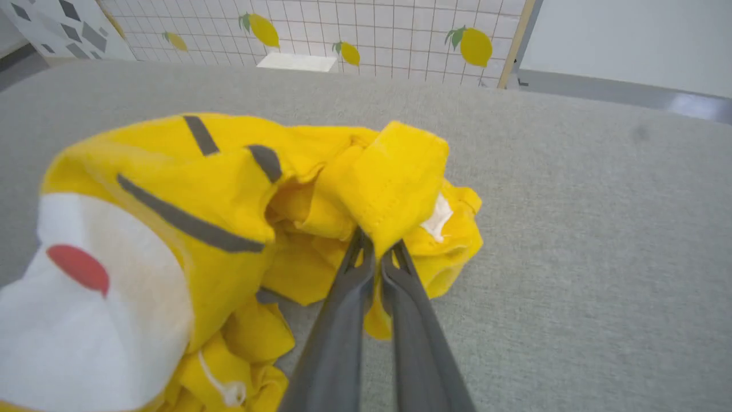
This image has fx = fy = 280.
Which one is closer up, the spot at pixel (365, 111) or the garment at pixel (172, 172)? The garment at pixel (172, 172).
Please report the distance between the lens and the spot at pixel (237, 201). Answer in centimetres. Approximately 8.7 centimetres.
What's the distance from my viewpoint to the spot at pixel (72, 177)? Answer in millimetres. Approximately 86 millimetres.
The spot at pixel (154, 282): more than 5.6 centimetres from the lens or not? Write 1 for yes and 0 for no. 1
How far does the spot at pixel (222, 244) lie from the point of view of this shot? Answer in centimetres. Approximately 8.6 centimetres.
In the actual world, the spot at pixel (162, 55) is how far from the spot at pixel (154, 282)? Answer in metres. Approximately 1.187 metres.
